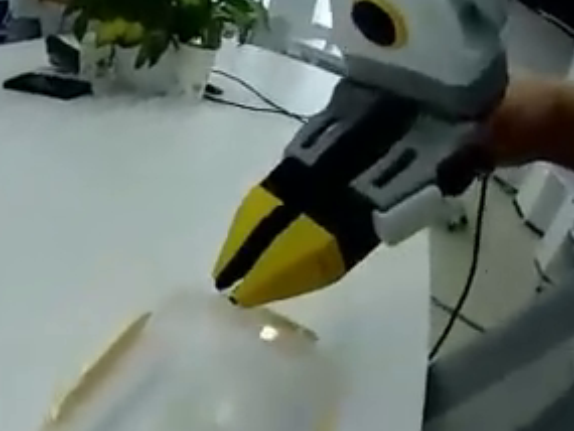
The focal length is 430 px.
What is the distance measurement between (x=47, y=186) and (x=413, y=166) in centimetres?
36.9

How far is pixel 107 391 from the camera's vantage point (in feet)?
0.730

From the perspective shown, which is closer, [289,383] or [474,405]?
[289,383]

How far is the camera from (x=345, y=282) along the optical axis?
0.420 m

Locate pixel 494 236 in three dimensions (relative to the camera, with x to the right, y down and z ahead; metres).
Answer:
(1.780, 0.069, 3.326)

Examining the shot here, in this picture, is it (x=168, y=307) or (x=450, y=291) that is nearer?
(x=168, y=307)

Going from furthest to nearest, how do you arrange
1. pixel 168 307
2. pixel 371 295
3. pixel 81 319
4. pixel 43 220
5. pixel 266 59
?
pixel 266 59 → pixel 371 295 → pixel 43 220 → pixel 168 307 → pixel 81 319

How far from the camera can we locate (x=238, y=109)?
82.4 cm

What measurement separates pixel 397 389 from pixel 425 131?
224 mm

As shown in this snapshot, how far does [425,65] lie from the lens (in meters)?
0.165

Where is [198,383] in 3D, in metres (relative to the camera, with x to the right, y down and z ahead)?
(-0.055, 0.107, 0.254)

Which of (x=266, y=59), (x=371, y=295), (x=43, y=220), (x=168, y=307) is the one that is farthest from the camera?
(x=266, y=59)

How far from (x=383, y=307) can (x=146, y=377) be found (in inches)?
9.86

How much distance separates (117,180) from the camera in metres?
0.444

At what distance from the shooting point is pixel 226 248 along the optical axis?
18.8 centimetres

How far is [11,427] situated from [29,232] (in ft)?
0.642

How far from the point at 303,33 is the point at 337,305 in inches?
211.96

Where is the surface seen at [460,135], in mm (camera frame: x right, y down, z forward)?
(76, -37, 172)

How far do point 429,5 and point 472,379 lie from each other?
0.964ft

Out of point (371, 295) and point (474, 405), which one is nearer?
point (474, 405)

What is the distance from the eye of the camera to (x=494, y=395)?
299 millimetres

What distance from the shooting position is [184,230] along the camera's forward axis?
398 mm

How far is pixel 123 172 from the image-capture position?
464 mm
